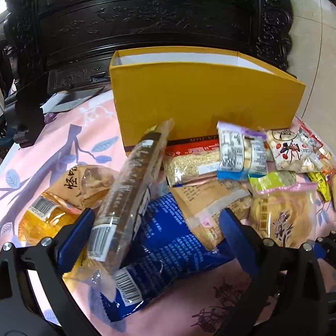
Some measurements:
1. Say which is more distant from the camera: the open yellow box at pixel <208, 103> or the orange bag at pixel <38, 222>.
The open yellow box is further.
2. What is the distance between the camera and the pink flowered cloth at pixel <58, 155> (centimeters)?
About 19.6 centimeters.
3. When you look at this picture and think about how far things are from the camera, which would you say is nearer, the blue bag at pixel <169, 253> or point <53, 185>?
The blue bag at pixel <169, 253> is nearer the lens.
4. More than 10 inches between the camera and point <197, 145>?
nope
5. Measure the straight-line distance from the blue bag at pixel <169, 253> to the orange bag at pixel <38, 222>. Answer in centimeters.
Best guess: 11.1 centimeters.
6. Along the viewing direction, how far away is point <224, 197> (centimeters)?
Its depth is about 13.6 centimeters.
